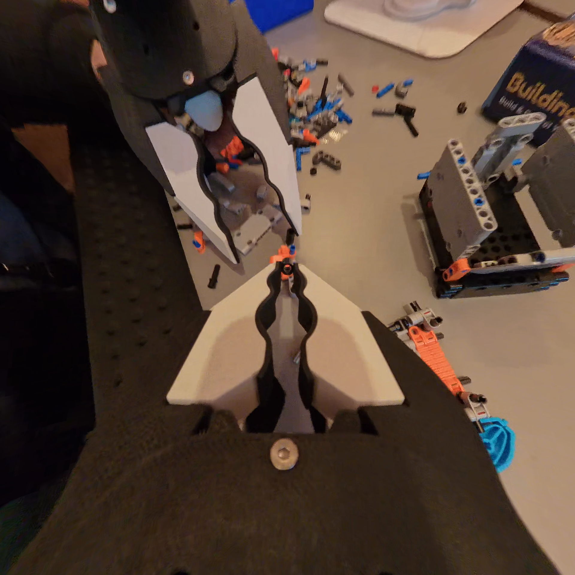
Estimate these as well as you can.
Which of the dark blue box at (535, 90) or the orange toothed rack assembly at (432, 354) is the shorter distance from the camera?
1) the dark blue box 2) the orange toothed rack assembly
2)
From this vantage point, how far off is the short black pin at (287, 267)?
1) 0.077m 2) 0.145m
2)
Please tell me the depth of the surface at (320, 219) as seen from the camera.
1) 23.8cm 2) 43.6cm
1)
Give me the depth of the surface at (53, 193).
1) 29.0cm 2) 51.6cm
1)
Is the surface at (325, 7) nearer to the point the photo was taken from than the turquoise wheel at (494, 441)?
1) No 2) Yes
1)
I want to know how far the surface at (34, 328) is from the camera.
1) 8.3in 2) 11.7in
1)
